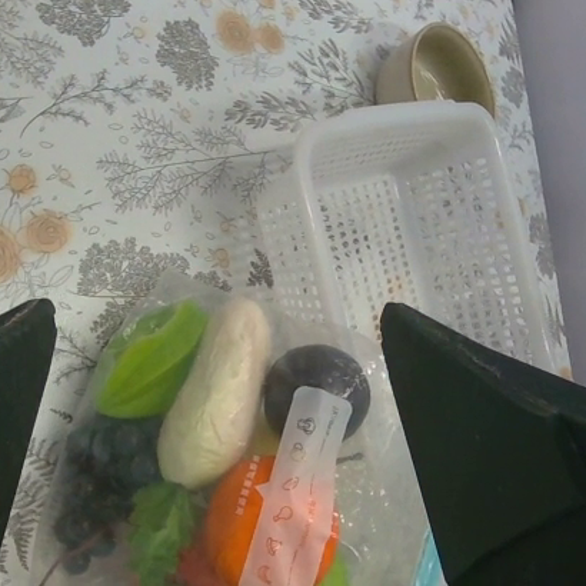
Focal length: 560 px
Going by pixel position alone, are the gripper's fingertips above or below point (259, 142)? below
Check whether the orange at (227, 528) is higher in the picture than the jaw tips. no
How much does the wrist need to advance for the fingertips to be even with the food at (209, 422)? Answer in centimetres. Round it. 5 centimetres
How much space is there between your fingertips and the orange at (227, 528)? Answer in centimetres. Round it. 19 centimetres
